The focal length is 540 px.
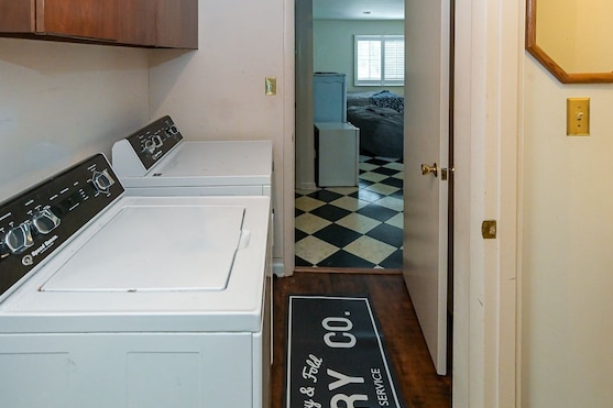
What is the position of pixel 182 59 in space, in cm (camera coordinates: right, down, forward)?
(-69, -80, 300)

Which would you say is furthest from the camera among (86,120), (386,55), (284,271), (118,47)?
(386,55)

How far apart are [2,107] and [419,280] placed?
186 centimetres

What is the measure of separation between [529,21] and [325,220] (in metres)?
3.14

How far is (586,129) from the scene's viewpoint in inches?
52.6

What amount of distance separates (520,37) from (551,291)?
0.65m

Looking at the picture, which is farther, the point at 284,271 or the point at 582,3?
the point at 284,271

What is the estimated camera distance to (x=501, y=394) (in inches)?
55.6

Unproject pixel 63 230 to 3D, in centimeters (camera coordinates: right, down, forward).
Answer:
(-59, 6, 132)

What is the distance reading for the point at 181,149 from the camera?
271 cm

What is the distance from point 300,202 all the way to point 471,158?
3.51 m

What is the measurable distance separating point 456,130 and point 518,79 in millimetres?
317

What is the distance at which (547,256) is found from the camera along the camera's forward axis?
4.59ft

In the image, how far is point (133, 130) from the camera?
2.64 meters

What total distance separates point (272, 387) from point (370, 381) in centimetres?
39

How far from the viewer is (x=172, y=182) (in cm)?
201

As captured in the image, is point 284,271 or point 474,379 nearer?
point 474,379

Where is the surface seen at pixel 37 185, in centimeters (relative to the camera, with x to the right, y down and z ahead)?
(-65, -5, 131)

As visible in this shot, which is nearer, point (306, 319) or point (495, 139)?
point (495, 139)

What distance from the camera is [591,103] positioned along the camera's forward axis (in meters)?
1.33

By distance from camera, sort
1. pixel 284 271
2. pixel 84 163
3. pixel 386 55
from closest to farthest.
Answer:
pixel 84 163
pixel 284 271
pixel 386 55

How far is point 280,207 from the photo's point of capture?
3184 millimetres

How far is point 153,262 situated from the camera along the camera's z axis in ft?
4.01
